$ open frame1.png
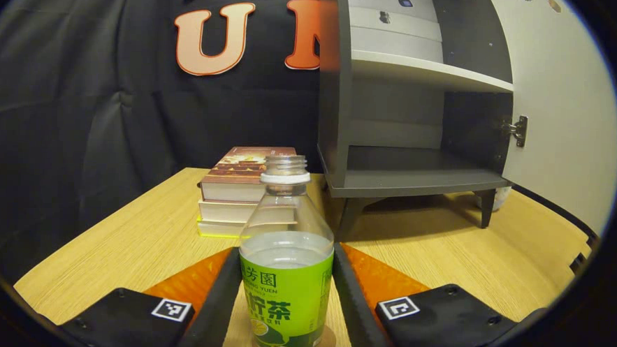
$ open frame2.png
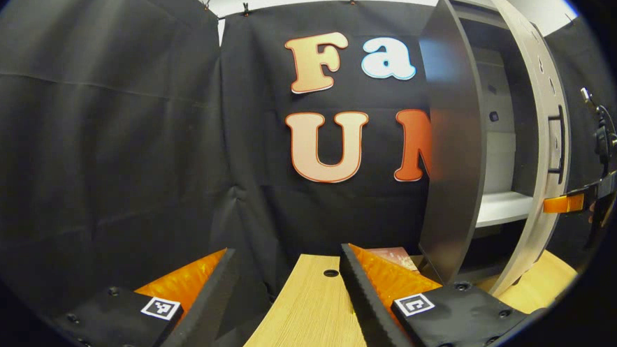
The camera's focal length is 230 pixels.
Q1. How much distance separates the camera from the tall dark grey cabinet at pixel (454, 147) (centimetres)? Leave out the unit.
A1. 48.3

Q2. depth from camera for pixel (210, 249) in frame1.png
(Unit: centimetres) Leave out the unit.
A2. 32.9

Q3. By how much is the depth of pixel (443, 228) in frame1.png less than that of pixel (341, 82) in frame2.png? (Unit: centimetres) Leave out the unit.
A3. 41.6

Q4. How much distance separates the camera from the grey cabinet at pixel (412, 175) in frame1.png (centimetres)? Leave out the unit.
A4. 34.1

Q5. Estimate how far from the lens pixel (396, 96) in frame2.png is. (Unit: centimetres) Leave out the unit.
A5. 75.8

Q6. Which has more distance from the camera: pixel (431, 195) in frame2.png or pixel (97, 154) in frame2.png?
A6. pixel (431, 195) in frame2.png

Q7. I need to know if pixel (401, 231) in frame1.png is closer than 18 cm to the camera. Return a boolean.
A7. False

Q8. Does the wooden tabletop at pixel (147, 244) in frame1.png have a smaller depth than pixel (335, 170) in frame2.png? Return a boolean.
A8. True

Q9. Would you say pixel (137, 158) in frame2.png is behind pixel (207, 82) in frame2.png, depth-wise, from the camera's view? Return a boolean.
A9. False

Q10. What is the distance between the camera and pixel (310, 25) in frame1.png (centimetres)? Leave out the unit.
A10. 54.3

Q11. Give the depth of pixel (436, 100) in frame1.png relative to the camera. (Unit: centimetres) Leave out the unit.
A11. 49.4

